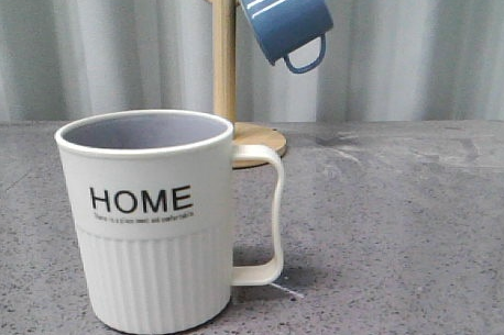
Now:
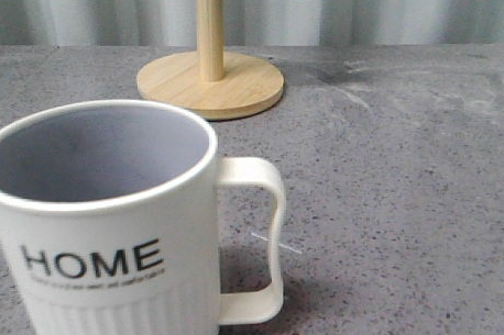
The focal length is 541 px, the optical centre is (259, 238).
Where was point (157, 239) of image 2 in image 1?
[189, 186]
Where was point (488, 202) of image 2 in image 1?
[457, 220]
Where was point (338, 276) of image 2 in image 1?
[330, 264]
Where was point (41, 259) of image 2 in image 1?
[104, 198]
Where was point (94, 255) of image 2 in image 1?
[143, 192]
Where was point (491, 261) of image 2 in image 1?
[458, 257]
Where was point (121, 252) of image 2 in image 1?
[163, 191]
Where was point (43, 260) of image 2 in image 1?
[106, 199]
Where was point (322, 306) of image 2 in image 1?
[316, 283]
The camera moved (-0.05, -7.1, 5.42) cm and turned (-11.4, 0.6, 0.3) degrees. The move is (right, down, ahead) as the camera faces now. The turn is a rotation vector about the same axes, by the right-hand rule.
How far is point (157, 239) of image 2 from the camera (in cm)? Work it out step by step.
In image 1: (189, 186)
Lens distortion: small
Corrected for the turn = (189, 186) rotated by (11.4, -0.6, -0.3) degrees = (180, 74)
Parallax in y = 74 - 239 = -165 px
Pixels from centre = 74 - 238 = -164 px
Depth = (focal length * move down - pixels from centre * move ahead) / parallax = (541 * (-7.1) - (-164) * 5.42) / (-165) = (-3841.1 - (-888.88)) / (-165) = -2952.22 / (-165) = 17.9 cm
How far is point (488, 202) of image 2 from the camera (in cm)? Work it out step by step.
In image 1: (457, 220)
Lens distortion: small
Corrected for the turn = (457, 220) rotated by (11.4, -0.6, -0.3) degrees = (455, 109)
Parallax in y = 109 - 202 = -93 px
Pixels from centre = 109 - 238 = -129 px
Depth = (focal length * move down - pixels from centre * move ahead) / parallax = (541 * (-7.1) - (-129) * 5.42) / (-93) = (-3841.1 - (-699.18)) / (-93) = -3141.92 / (-93) = 33.8 cm
